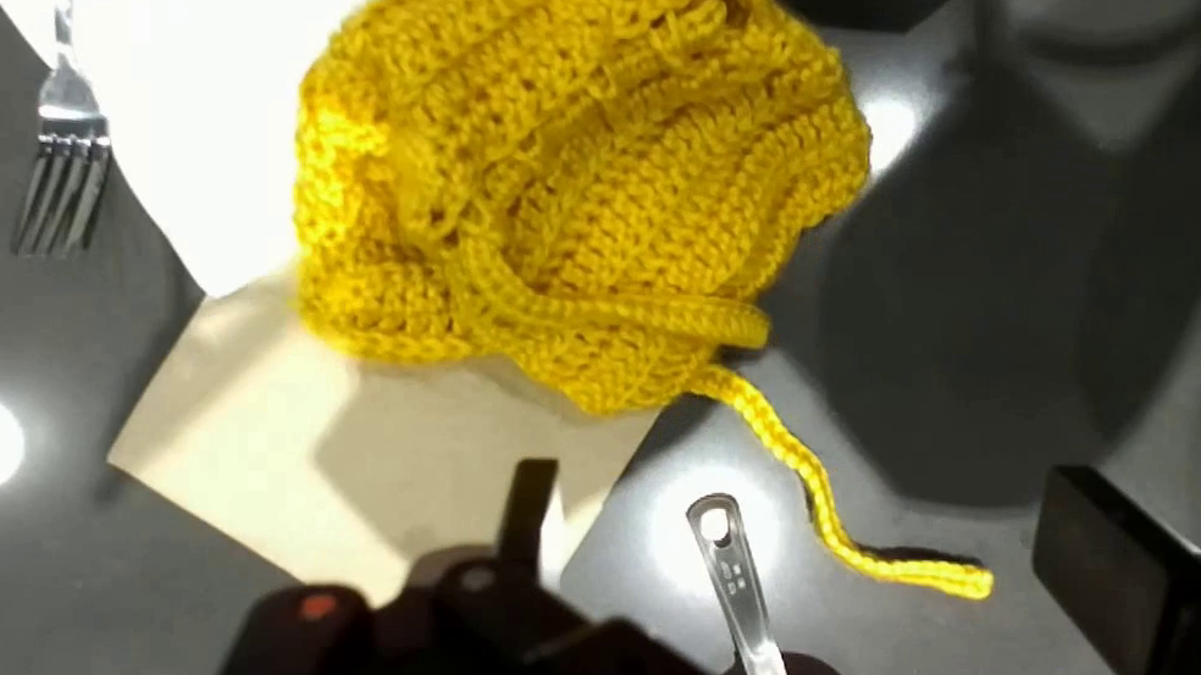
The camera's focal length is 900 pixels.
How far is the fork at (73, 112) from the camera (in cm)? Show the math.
True span: about 2.6 cm
Endpoints: (38, 107), (105, 118)
Apparent span = sqrt((105 - 38)^2 + (118 - 107)^2) = 68 px
Depth = focal length * true span / apparent span = 900 * 2.6 / 68 = 34.4 cm
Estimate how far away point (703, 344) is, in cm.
31.1
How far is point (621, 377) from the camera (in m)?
0.309
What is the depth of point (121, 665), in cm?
34.2
